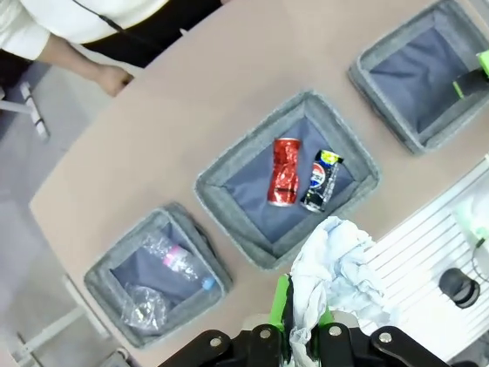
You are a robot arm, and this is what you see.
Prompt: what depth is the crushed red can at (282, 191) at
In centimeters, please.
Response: Along the camera's viewing axis, the crushed red can at (282, 191) is 57.5cm out.

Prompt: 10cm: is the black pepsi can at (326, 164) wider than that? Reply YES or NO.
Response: NO

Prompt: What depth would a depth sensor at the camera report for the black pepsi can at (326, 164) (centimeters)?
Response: From the look of it, the black pepsi can at (326, 164) is 56.1cm from the camera.

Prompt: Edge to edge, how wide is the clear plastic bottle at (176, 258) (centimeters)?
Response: Measured across, the clear plastic bottle at (176, 258) comes to 4.9cm.

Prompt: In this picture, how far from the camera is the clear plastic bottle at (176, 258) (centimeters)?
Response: Measured from the camera, the clear plastic bottle at (176, 258) is 59.5cm away.

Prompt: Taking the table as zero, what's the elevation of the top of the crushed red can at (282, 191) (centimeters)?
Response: Measured up from the table, the highest point of the crushed red can at (282, 191) is at 5.2cm.

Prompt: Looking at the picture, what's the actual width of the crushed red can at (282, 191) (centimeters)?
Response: The true width of the crushed red can at (282, 191) is 4.4cm.

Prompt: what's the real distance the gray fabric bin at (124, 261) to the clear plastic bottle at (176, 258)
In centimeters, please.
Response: Between the gray fabric bin at (124, 261) and the clear plastic bottle at (176, 258), the distance is 17.0cm.

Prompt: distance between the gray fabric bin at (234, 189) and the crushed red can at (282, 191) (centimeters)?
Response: Measured point to point, the gray fabric bin at (234, 189) and the crushed red can at (282, 191) are 10.7cm apart.

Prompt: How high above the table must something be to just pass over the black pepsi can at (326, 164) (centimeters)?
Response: The top of the black pepsi can at (326, 164) is 5.4cm above the table.

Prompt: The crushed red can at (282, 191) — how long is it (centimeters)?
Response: Along its longest axis, the crushed red can at (282, 191) measures 12.5cm.

